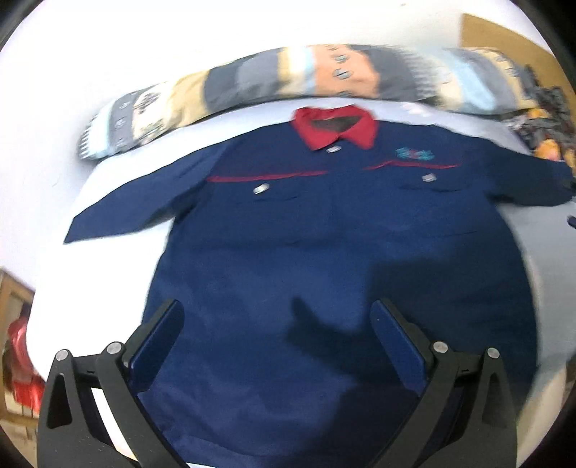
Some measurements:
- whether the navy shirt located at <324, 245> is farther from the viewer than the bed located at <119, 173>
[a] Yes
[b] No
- [b] No
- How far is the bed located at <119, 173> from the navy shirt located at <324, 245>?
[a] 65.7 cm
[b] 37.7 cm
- [a] 65.7 cm
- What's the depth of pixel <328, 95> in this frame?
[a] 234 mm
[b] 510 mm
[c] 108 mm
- [b] 510 mm
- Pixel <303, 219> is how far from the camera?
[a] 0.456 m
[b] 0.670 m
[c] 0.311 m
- [c] 0.311 m
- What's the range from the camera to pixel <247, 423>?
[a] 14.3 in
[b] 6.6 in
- [b] 6.6 in
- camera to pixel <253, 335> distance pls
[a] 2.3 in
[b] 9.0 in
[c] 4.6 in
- [b] 9.0 in
